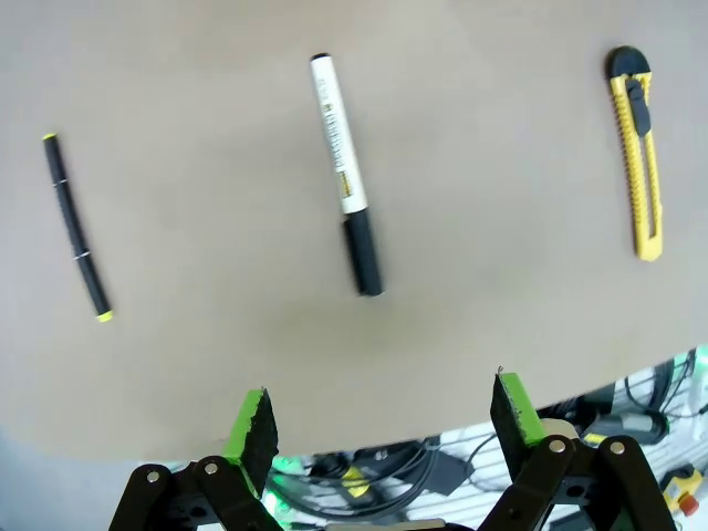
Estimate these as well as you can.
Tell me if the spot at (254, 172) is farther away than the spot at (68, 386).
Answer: no
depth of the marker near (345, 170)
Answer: 0.215 metres
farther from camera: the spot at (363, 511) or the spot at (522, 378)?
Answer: the spot at (363, 511)
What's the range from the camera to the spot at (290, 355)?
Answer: 0.253 metres
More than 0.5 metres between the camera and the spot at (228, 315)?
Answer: no
